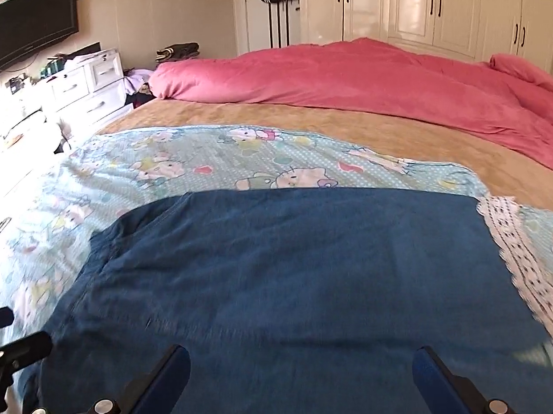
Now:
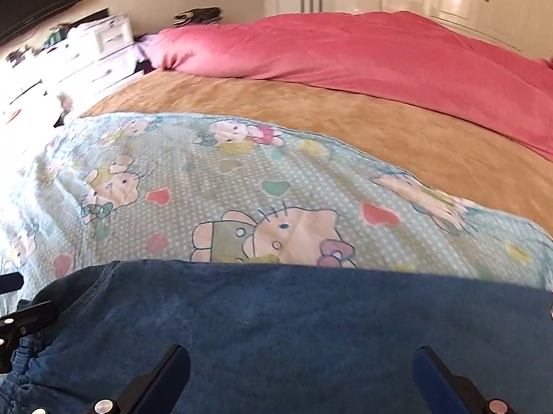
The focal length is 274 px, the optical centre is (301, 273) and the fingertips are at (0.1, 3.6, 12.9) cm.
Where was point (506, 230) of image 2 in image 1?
[437, 172]
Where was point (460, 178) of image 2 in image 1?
[405, 151]
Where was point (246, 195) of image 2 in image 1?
[265, 165]
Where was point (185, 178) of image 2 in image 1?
[220, 160]
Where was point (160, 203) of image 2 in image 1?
[205, 173]
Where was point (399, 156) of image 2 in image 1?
[360, 141]
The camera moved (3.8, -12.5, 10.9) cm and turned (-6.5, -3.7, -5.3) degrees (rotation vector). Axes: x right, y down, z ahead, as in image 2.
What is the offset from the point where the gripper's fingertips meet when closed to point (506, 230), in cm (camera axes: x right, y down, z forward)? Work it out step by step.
In image 1: (437, 172)
Lens distortion: too large to triangulate
Estimated depth ≈ 20.4 cm
Right of the camera ≈ 19.5 cm
Down from the camera ≈ -4.1 cm
From the fingertips = (right, down, depth) − fingertips = (19.5, -4.1, 20.4) − (0.1, 3.6, 12.9) = (19.4, -7.7, 7.5) cm
Would closing now pinch that exact spot? no
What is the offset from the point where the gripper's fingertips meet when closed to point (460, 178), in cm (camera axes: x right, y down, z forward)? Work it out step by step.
In image 1: (405, 151)
Lens distortion: too large to triangulate
Estimated depth ≈ 25.7 cm
Right of the camera ≈ 17.9 cm
Down from the camera ≈ -10.7 cm
From the fingertips = (right, down, depth) − fingertips = (17.9, -10.7, 25.7) − (0.1, 3.6, 12.9) = (17.8, -14.3, 12.8) cm
Would closing now pinch that exact spot? no
